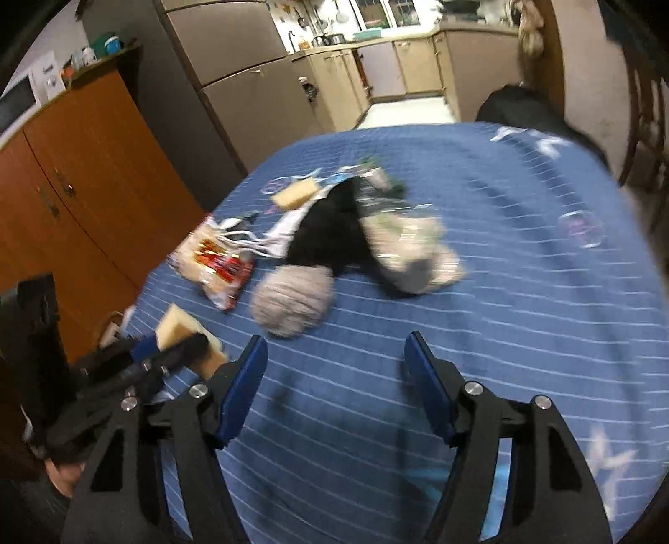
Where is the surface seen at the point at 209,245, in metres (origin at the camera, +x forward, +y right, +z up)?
(0.185, -0.103, 0.025)

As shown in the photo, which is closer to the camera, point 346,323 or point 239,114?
point 346,323

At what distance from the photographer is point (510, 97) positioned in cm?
79.4

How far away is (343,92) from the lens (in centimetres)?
164.0

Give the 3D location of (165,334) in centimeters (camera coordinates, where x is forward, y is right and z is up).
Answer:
(12.7, -10.5, -3.4)

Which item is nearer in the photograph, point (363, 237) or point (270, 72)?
point (363, 237)

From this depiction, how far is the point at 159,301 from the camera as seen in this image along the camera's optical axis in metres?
0.256

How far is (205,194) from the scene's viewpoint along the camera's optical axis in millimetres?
905

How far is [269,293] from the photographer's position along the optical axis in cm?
15.4

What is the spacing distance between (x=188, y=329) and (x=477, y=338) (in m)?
0.168

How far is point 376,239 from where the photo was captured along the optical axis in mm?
148

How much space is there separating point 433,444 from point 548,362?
8.0 centimetres

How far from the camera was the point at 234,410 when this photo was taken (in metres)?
0.069

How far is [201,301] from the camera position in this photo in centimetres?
22.6

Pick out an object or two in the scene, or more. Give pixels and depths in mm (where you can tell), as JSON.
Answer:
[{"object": "grey fridge", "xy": [234, 84], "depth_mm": 653}, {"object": "orange cabinet", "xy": [84, 188]}, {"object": "grey woolly ball", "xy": [293, 306], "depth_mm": 154}]

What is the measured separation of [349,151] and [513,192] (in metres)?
0.233

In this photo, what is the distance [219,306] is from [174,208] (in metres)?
0.866

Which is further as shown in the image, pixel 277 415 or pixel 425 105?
pixel 425 105
